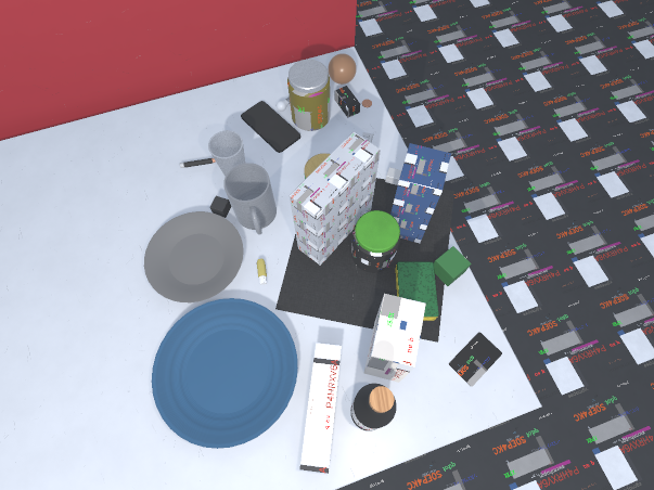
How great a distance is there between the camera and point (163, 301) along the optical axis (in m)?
0.84

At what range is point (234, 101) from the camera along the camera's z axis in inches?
40.90

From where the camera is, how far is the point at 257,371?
78.1 cm

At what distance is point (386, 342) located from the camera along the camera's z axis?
2.087 ft

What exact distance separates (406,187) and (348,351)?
309 mm

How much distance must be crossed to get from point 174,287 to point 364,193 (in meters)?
0.40

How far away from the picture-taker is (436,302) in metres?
0.80

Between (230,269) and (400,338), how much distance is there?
371 mm

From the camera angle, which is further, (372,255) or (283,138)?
(283,138)

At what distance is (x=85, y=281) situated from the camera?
859mm

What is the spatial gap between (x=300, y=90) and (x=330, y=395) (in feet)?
1.91

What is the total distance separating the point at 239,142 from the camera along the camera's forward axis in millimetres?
896

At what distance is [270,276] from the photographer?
2.814 ft

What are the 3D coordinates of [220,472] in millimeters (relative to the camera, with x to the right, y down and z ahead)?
(-172, 368, 720)

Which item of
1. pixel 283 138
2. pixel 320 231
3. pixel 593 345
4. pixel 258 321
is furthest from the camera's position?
pixel 593 345

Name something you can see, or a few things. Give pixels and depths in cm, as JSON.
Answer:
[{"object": "sponge", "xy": [418, 285], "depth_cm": 81.5}, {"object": "cube", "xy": [450, 266], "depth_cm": 81.2}, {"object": "jar", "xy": [309, 94], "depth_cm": 89.5}]

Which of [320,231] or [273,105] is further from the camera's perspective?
[273,105]

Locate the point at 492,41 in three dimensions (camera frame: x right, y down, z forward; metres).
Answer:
(0.896, -1.098, 2.392)
